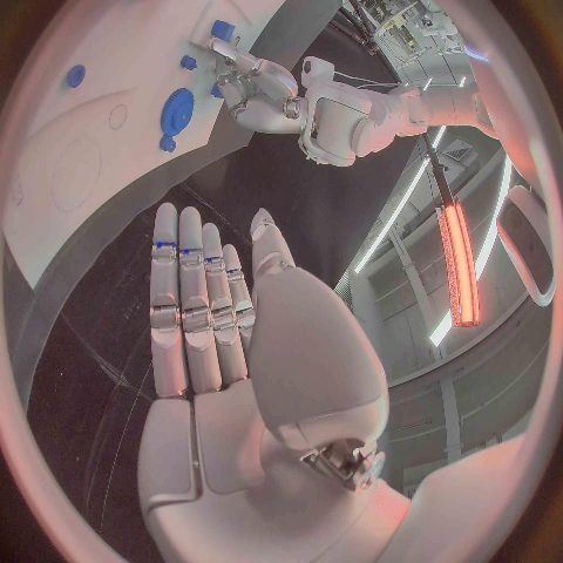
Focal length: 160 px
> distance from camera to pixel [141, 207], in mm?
218 mm
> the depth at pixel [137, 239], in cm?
57.0 cm
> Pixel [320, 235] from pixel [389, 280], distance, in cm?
200.9 cm
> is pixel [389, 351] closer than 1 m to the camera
No
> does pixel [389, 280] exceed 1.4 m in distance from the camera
Yes
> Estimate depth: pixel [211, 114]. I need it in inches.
9.8 in
